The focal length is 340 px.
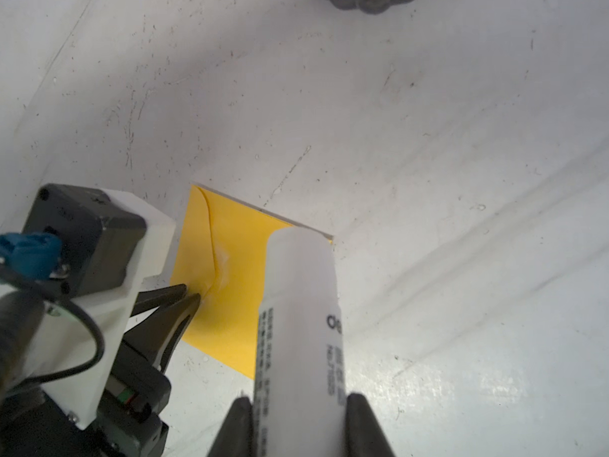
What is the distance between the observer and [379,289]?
0.215 meters

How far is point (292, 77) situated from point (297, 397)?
192 mm

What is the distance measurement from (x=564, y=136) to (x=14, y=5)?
16.92 inches

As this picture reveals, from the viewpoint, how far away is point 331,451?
0.073 m

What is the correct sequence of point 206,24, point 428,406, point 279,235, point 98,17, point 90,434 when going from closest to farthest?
point 279,235
point 90,434
point 428,406
point 206,24
point 98,17

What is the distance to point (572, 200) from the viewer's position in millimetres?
182

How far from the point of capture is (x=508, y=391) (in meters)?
0.198

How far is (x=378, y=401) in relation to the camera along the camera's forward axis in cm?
22.1

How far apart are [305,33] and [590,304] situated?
0.219 metres

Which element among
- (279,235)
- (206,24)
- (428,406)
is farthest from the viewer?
(206,24)

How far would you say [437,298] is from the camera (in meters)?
0.206

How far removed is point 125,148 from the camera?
0.263 m

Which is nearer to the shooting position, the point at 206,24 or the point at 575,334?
the point at 575,334

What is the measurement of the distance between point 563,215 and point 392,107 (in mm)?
108

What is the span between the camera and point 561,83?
17.9cm

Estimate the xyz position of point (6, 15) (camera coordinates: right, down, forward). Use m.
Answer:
(-0.266, -0.177, 0.289)

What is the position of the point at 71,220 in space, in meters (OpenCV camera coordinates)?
(-0.084, -0.003, 0.120)

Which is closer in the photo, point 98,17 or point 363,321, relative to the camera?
point 363,321

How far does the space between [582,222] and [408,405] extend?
138 mm

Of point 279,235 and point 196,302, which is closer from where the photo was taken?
point 279,235

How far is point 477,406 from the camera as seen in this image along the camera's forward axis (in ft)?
0.669

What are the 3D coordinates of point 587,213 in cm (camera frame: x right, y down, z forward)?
(14.8, -0.8, 18.1)

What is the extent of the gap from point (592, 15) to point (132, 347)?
0.286m
